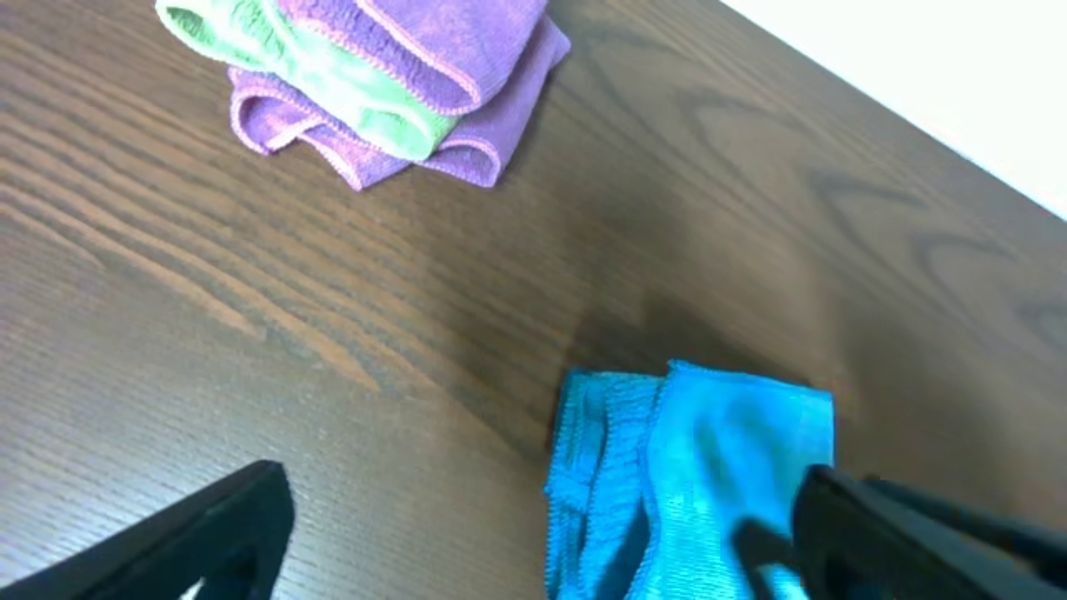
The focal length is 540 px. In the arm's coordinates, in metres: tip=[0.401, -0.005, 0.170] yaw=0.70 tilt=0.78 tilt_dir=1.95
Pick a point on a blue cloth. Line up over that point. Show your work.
Blue cloth: at (692, 484)
Going straight down, the gripper lands at: (423, 467)
Error right in the picture ≈ 0.110 m
Error up in the picture ≈ -0.005 m
Picture right, in the arm's axes = (cos(yaw), sin(yaw)) = (cos(0.70), sin(0.70)) = (0.765, 0.644)
Picture up, in the arm's axes = (-sin(yaw), cos(yaw)) = (-0.644, 0.765)
Move = error right × picture right + error up × picture up = 0.110 × (0.765, 0.644) + (-0.005) × (-0.644, 0.765) = (0.087, 0.067) m
Target = tip + move = (0.401, -0.005) + (0.087, 0.067) = (0.488, 0.062) m
Distance to move = √(0.087² + 0.067²) = 0.110 m
Lined up before moving (within 0.02 m)? 0.110 ≥ 0.02, so no
